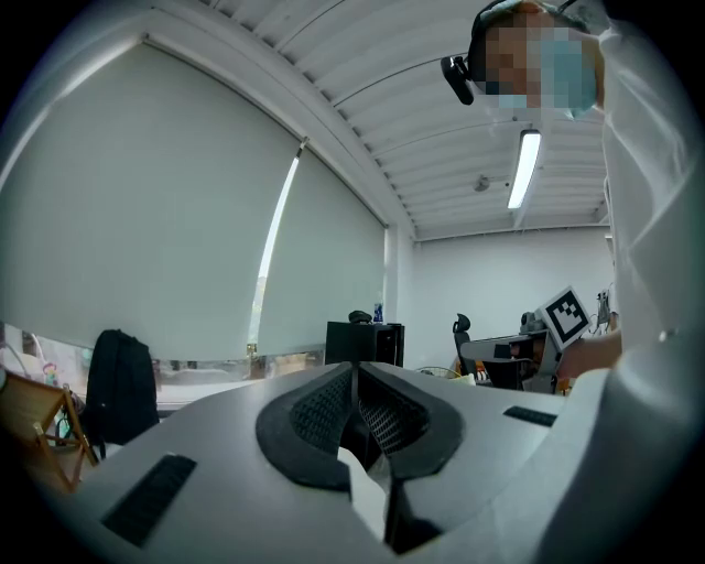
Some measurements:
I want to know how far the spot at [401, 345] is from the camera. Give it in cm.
Roughly 112.9 cm.

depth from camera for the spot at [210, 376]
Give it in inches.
Roughly 38.2 in.

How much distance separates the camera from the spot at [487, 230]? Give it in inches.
Roughly 97.1 in.

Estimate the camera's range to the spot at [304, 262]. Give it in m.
Roughly 1.262 m.

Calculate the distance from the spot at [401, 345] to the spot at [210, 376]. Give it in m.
Roughly 1.518 m.

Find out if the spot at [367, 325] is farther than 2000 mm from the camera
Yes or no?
No.

